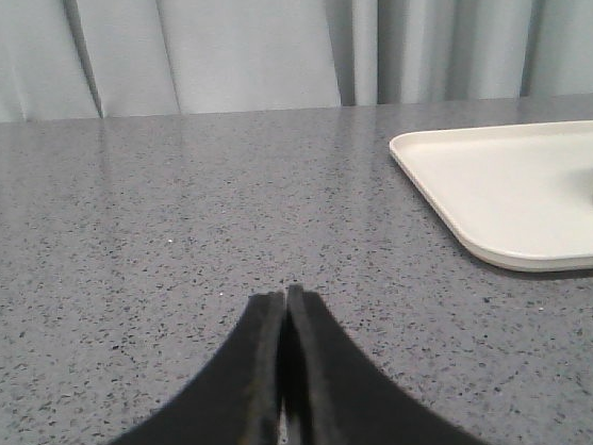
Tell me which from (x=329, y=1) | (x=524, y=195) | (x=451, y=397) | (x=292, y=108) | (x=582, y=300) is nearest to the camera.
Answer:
(x=451, y=397)

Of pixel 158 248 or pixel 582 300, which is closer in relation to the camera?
pixel 582 300

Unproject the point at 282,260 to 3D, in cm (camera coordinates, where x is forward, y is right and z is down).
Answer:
(29.8, -0.8, 2.2)

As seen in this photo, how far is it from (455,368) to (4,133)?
1.690ft

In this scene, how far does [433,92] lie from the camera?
0.618 meters

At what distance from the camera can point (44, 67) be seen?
0.550m

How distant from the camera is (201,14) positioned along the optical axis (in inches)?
21.42

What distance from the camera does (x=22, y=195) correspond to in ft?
1.299

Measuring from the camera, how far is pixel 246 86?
22.98 inches

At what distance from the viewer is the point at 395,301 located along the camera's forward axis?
0.853 ft

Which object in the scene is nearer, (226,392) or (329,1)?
(226,392)

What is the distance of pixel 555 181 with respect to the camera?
1.258ft

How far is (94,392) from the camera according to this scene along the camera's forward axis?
0.691 feet

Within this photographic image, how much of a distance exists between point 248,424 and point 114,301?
0.217 metres

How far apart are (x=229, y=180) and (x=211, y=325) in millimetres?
184

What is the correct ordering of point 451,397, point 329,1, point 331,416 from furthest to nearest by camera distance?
point 329,1 → point 451,397 → point 331,416

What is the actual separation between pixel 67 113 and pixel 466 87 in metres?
0.459

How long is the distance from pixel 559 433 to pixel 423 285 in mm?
97

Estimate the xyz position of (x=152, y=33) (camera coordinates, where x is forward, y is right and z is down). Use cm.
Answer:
(54.6, -15.2, -20.0)

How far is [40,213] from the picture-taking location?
0.365 metres

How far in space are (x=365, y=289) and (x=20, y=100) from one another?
480 millimetres

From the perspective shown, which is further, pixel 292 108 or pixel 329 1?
pixel 292 108

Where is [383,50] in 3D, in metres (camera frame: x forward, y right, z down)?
(0.589, 0.099, -0.194)
